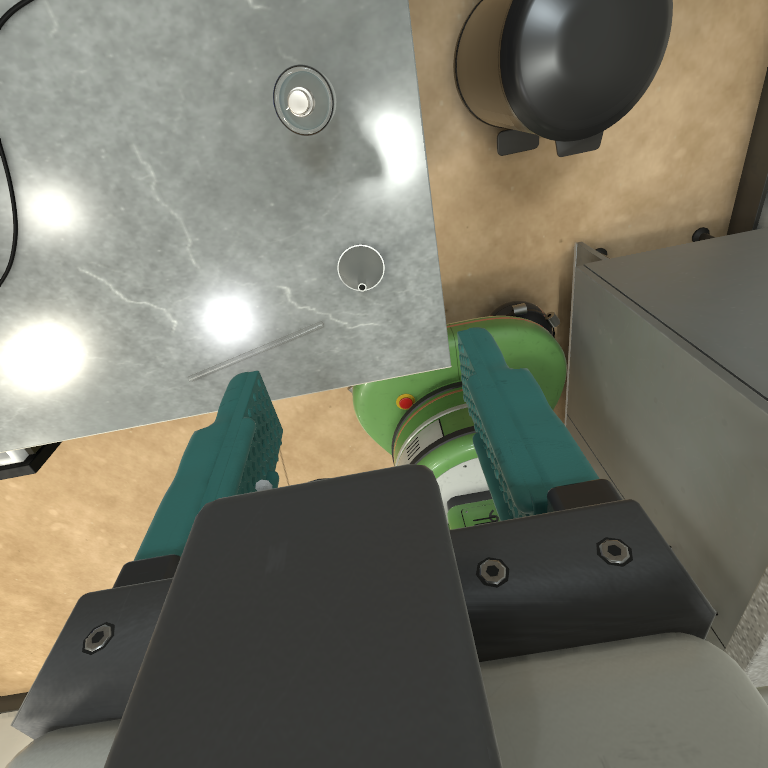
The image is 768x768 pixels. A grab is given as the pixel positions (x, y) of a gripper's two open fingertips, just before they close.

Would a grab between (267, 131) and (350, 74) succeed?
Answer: Yes

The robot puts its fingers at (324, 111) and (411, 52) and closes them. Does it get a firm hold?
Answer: No

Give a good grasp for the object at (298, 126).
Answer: [[296, 46], [317, 150]]

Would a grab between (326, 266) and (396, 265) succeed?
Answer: Yes

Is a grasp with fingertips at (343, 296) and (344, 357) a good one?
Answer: No

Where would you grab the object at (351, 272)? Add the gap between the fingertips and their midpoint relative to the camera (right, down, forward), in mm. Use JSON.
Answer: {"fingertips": [[326, 270], [396, 273]], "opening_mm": 61, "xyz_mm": [-19, -96, 379]}

